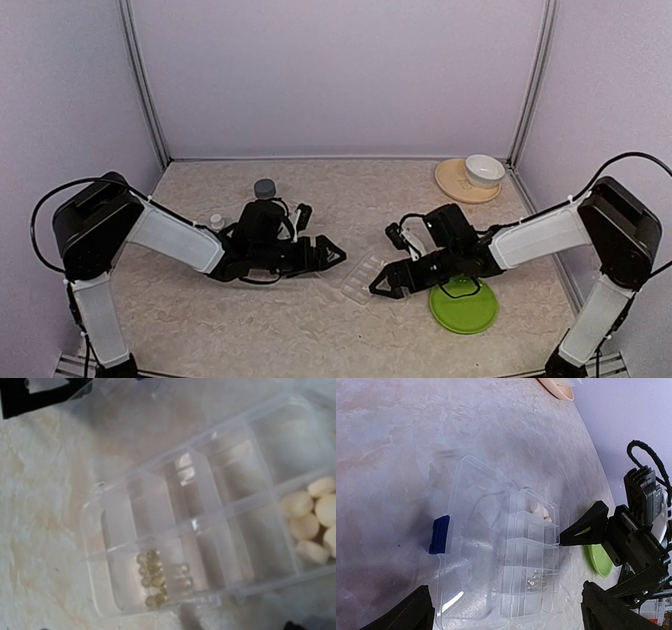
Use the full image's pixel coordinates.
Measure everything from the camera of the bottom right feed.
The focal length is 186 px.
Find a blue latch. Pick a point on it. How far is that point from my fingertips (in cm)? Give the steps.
Where the fingertips would meet: at (506, 596), depth ≈ 9.4 cm
Blue latch: at (440, 534), depth ≈ 11.4 cm
Forward = object depth - fingertip depth = 11.4 - 9.4 = 2.0 cm
Right of the fingertips ≈ -4.3 cm
Down from the fingertips ≈ -3.1 cm
Straight-line distance = √(forward² + right² + down²) = √(2.0² + (-4.3)² + (-3.1)²) = 5.7 cm
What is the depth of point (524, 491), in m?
0.210
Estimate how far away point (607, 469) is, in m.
0.589
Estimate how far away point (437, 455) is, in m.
0.143
